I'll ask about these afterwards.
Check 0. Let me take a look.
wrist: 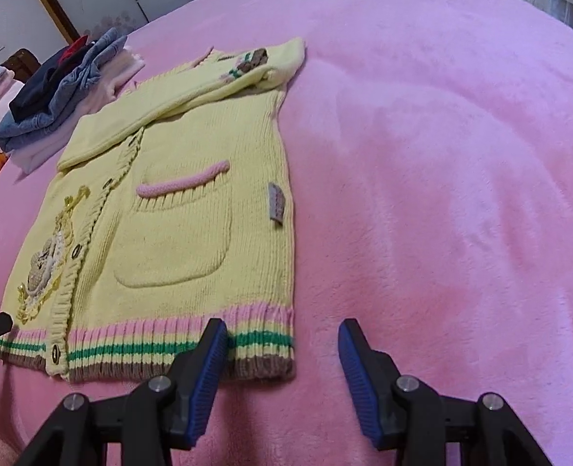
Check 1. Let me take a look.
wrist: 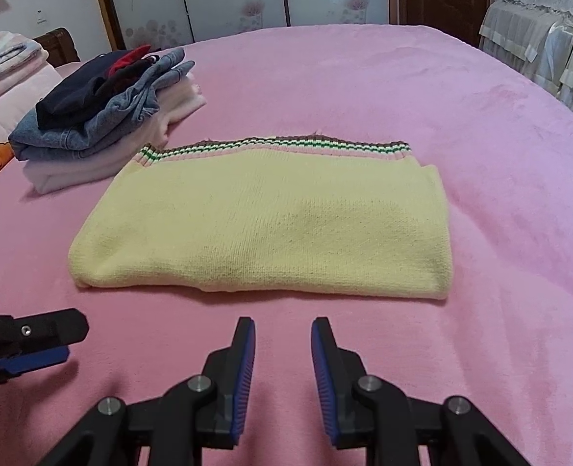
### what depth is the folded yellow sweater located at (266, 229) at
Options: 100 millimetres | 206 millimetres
206 millimetres

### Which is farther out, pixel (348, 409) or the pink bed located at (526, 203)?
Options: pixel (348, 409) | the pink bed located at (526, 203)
the pink bed located at (526, 203)

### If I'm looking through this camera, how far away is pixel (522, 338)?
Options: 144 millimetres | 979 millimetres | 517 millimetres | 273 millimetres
144 millimetres

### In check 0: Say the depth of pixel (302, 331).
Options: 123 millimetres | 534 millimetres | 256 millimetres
123 millimetres

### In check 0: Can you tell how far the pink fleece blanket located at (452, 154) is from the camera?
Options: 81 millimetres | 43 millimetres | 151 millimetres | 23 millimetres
151 millimetres

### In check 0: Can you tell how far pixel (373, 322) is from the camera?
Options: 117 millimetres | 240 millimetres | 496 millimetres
117 millimetres

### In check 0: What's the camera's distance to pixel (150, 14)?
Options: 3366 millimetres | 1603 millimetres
1603 millimetres

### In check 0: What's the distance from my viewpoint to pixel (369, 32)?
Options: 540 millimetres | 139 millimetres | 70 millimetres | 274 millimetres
274 millimetres

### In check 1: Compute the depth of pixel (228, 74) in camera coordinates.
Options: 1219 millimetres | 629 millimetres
629 millimetres

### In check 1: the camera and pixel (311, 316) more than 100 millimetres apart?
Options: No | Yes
Yes

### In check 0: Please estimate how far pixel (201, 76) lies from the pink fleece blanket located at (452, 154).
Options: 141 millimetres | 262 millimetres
262 millimetres

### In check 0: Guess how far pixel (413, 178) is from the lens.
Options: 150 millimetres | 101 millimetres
150 millimetres

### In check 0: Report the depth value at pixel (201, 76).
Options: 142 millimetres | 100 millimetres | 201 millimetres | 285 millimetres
285 millimetres

